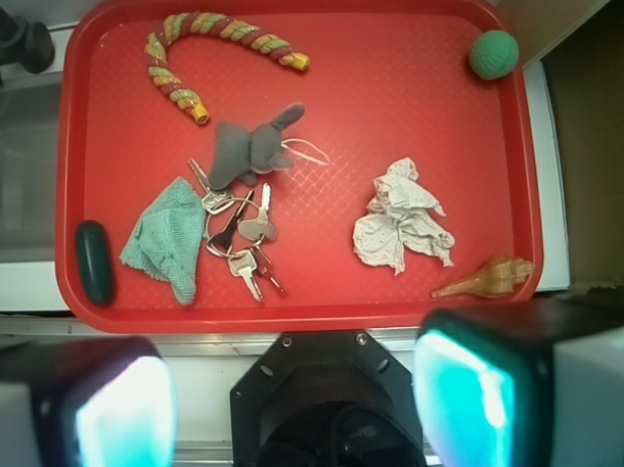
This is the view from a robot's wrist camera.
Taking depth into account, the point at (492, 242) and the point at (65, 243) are thirty-eight centimetres apart.
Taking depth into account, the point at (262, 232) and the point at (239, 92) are thirteen centimetres apart.
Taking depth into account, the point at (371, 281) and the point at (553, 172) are twenty-two centimetres apart.
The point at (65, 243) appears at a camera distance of twenty-seven centimetres.
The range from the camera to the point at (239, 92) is thirty-one centimetres.
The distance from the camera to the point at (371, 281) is thirty centimetres.
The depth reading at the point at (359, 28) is thirty-two centimetres.
